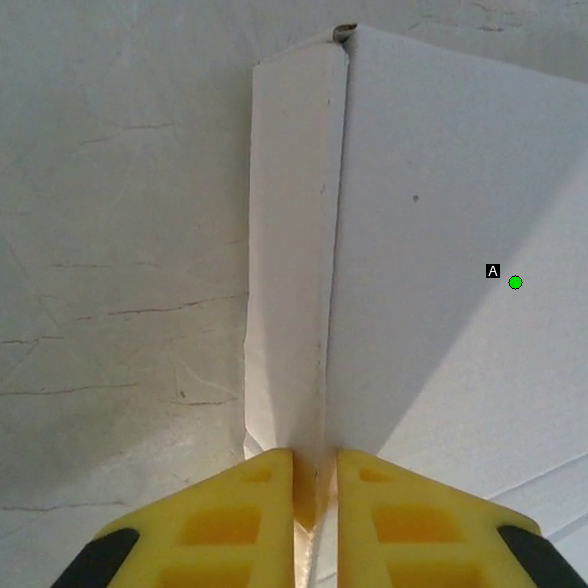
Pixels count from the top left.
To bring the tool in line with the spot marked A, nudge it right.
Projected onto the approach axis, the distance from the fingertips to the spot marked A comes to three centimetres.
